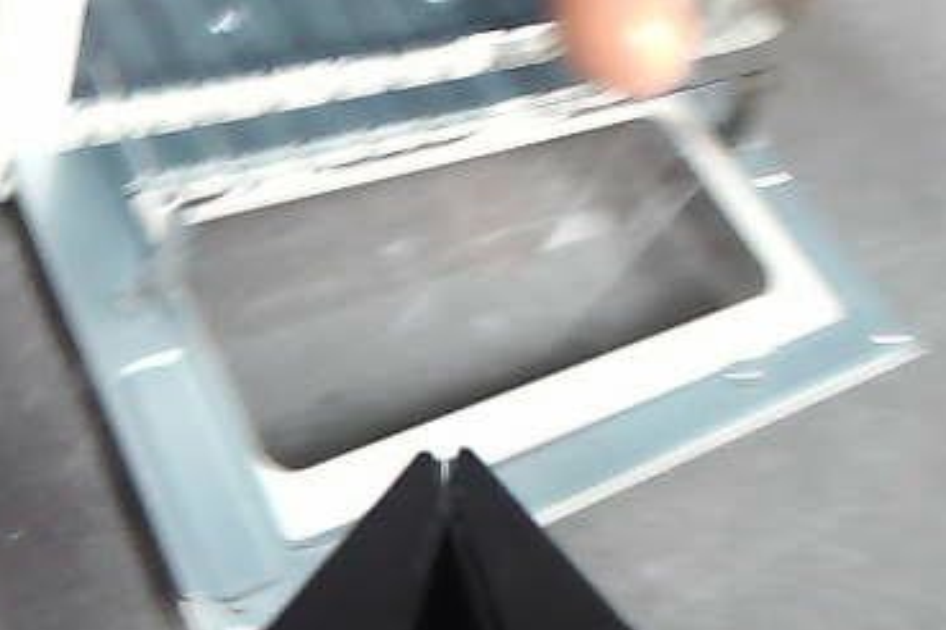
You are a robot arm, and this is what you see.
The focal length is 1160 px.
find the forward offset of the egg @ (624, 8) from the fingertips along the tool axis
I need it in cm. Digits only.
31.5
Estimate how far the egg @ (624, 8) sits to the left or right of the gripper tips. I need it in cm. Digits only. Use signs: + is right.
6.3
